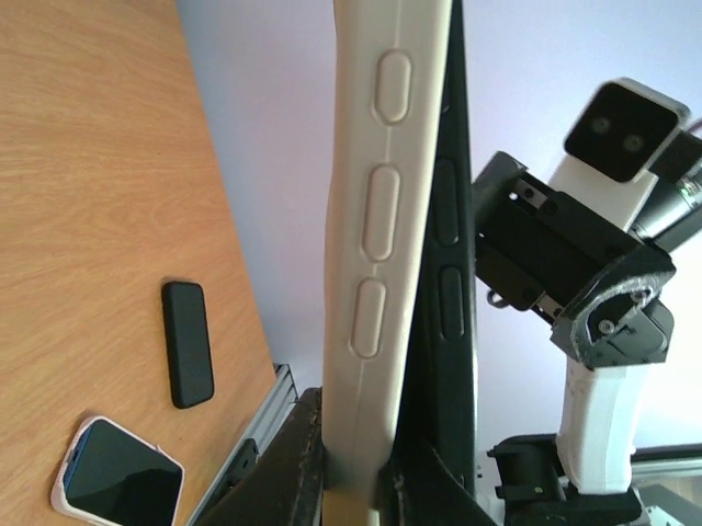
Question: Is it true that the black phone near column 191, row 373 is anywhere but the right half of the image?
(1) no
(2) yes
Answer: (2) yes

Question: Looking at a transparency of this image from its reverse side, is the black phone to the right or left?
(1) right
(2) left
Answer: (1) right

